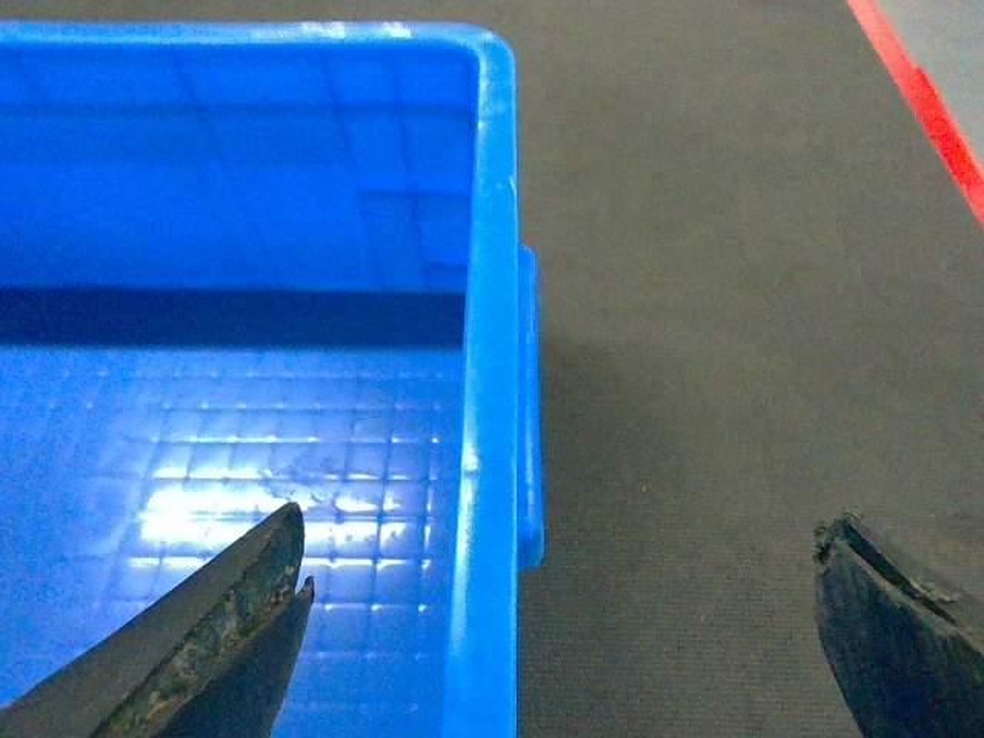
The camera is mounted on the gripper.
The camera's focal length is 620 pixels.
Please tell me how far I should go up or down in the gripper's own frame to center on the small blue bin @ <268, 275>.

Down by 61 millimetres

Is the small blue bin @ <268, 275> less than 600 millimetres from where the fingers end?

Yep

